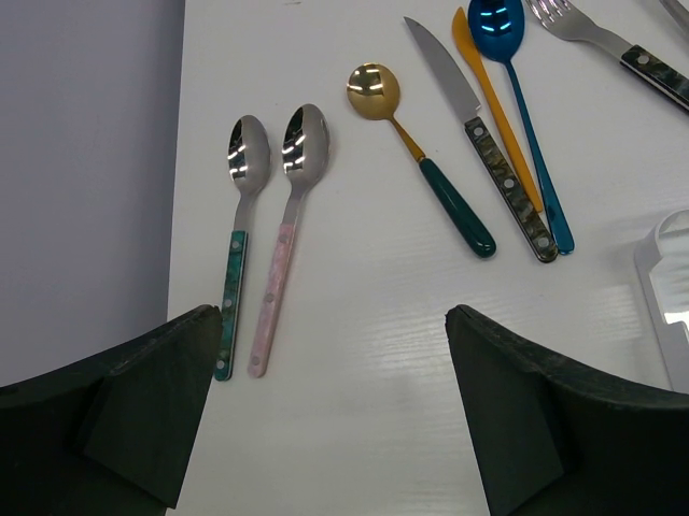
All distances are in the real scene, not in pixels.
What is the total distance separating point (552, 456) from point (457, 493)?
0.666 ft

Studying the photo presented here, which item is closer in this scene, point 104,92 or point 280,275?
point 280,275

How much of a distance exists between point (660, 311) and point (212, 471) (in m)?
0.304

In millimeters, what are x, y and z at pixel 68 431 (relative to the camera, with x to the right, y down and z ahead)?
(-47, 28, 71)

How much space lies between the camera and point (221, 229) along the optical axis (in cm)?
35.4

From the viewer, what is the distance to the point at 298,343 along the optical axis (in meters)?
0.304

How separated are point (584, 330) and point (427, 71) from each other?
8.83 inches

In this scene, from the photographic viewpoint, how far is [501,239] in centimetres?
27.9

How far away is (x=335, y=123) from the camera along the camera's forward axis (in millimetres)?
348

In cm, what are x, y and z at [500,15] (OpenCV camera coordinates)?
(11.1, -18.1, 30.3)

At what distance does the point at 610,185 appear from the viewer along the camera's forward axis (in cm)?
26.6

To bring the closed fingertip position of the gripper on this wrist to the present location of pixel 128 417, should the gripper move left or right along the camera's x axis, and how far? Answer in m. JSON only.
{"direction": "left", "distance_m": 0.041}

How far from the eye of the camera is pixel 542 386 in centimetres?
7.8

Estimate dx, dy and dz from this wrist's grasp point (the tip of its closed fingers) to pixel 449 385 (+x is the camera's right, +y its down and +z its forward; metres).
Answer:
(0.070, 0.060, 0.115)

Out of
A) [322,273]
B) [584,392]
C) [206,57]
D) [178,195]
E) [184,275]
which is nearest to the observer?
[584,392]

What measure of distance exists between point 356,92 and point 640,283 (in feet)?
0.772

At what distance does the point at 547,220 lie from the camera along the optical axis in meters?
0.271

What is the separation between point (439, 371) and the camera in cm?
26.8

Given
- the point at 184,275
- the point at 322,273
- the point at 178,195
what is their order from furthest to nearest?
1. the point at 178,195
2. the point at 184,275
3. the point at 322,273

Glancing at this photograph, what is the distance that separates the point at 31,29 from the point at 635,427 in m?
0.418

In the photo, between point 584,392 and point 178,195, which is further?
point 178,195

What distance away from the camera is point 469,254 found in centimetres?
28.3

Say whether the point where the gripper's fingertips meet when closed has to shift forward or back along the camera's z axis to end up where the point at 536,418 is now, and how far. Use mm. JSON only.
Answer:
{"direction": "back", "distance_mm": 70}

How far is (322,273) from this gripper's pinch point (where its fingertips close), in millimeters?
165

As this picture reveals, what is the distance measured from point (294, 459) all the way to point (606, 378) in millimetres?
245

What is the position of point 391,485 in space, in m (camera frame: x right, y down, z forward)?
(0.027, 0.137, 0.259)
